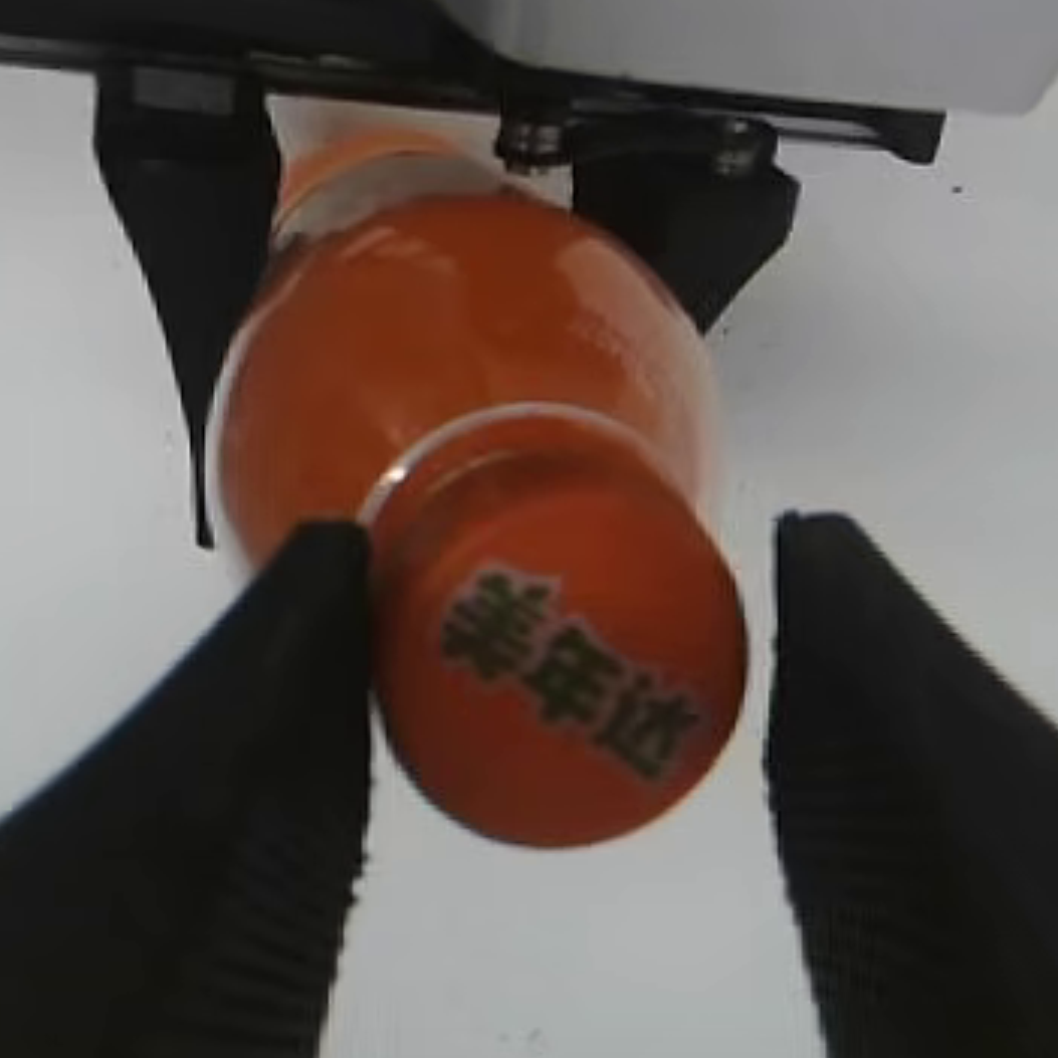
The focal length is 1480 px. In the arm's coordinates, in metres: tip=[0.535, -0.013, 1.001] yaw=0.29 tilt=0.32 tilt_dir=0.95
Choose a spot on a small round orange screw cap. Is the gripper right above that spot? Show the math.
Small round orange screw cap: at (562, 625)
Going straight down, the gripper lands at: (583, 632)
Error right in the image ≈ -0.005 m
Error up in the image ≈ 0.007 m
Image right, in the arm's axes = (cos(yaw), sin(yaw)) = (cos(0.29), sin(0.29)) = (0.958, 0.286)
Image up, in the arm's axes = (-sin(yaw), cos(yaw)) = (-0.286, 0.958)
Move = error right * image right + error up * image up = -0.005 * (0.958, 0.286) + 0.007 * (-0.286, 0.958) = (-0.007, 0.005) m
New position = tip + move = (0.535, -0.013) + (-0.007, 0.005) = (0.528, -0.008) m
Distance to move = sqrt((-0.007)^2 + 0.005^2) = 0.009 m
Lined up (within 0.02 m)? 0.009 < 0.02, so yes
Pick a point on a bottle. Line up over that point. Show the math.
Bottle: at (459, 375)
Going straight down, the gripper lands at: (583, 632)
Error right in the image ≈ -0.005 m
Error up in the image ≈ 0.015 m
Image right, in the arm's axes = (cos(yaw), sin(yaw)) = (cos(0.29), sin(0.29)) = (0.958, 0.286)
Image up, in the arm's axes = (-sin(yaw), cos(yaw)) = (-0.286, 0.958)
Move = error right * image right + error up * image up = -0.005 * (0.958, 0.286) + 0.015 * (-0.286, 0.958) = (-0.009, 0.013) m
New position = tip + move = (0.535, -0.013) + (-0.009, 0.013) = (0.526, 0.000) m
Distance to move = sqrt((-0.009)^2 + 0.013^2) = 0.016 m
Lined up to begin with (within 0.02 m)? 0.016 < 0.02, so yes
